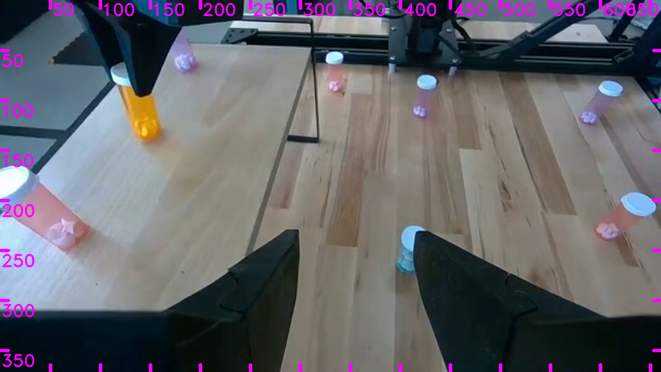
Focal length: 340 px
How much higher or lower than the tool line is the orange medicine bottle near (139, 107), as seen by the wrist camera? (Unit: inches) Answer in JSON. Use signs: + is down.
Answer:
{"down_in": -0.9}
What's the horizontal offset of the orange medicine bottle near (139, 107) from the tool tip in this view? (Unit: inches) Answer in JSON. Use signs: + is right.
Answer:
{"right_in": -6.9}
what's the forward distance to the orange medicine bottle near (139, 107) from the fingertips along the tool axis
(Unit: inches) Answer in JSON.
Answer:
{"result_in": 7.6}
